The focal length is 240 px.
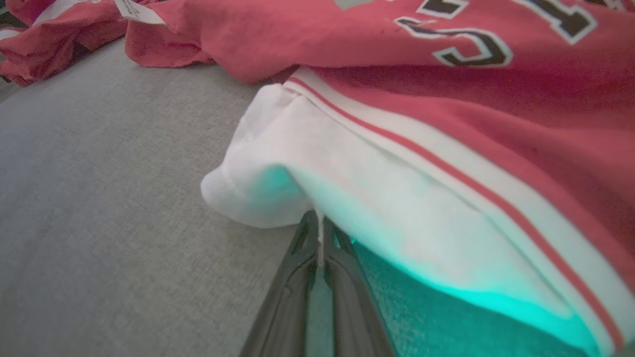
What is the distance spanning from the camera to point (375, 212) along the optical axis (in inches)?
3.45

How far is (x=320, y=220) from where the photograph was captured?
0.294 feet

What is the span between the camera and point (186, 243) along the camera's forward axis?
0.12 m

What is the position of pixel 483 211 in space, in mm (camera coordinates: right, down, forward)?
(56, 5, 81)

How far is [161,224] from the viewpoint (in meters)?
0.12

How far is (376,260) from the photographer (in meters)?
0.09

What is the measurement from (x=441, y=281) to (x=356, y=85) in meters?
0.09

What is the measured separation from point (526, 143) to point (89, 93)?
34.4 cm

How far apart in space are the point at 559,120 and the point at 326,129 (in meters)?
0.09

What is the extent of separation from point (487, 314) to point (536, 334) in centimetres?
1.5

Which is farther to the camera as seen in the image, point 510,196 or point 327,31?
point 327,31

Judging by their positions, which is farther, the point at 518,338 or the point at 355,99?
the point at 355,99

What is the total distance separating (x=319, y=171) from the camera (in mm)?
90

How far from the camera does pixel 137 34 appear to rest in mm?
204

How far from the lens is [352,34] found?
10.9cm

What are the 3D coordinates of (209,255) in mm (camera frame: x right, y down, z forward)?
(-49, 26, 110)

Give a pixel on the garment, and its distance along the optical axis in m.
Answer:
[397, 49], 0.105 m

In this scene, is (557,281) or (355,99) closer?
(557,281)
